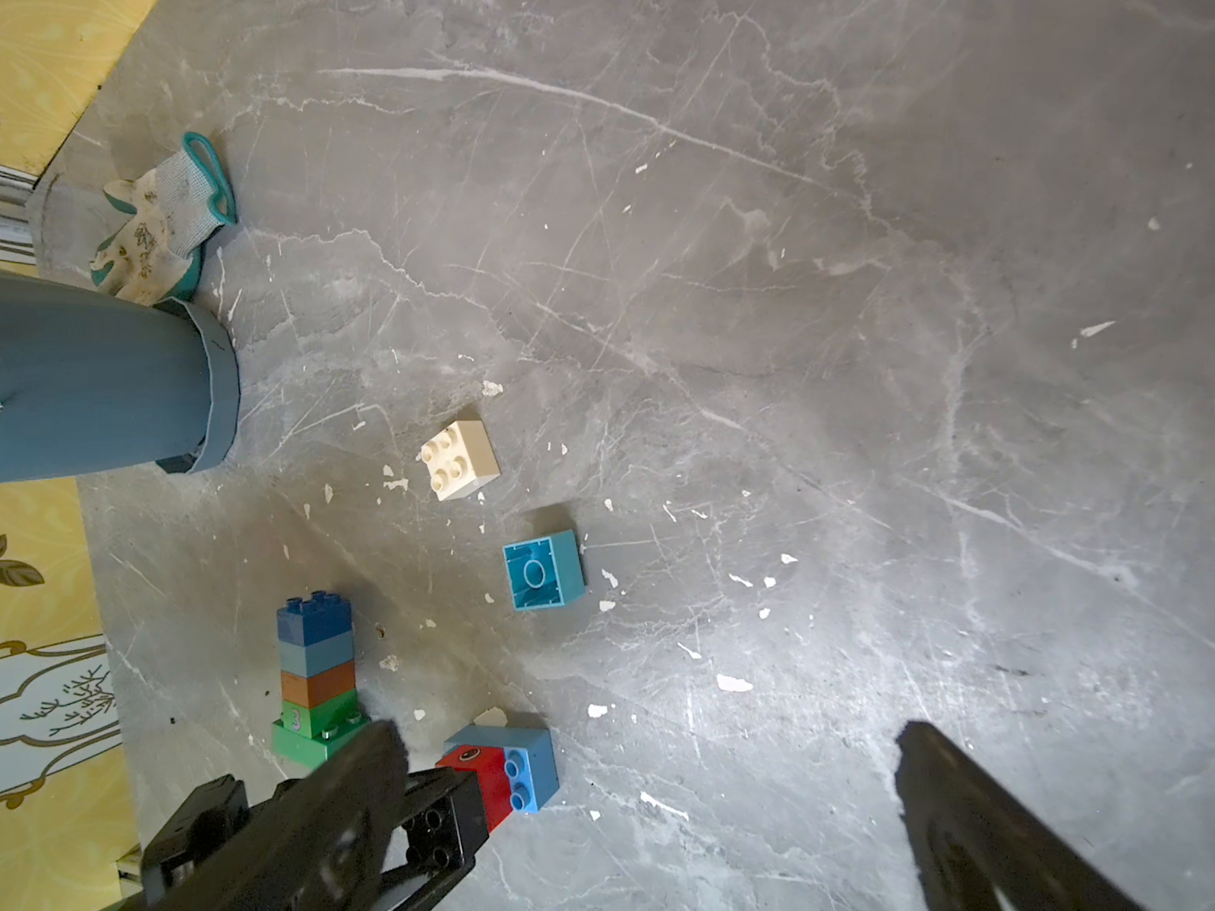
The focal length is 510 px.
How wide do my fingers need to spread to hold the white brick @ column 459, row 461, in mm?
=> Roughly 38 mm
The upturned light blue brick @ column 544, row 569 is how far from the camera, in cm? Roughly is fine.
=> Roughly 26 cm
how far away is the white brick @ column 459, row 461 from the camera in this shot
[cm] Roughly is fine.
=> Roughly 28 cm
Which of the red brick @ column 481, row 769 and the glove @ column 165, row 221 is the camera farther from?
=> The glove
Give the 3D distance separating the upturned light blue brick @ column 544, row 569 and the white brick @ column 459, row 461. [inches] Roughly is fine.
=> Roughly 3 in
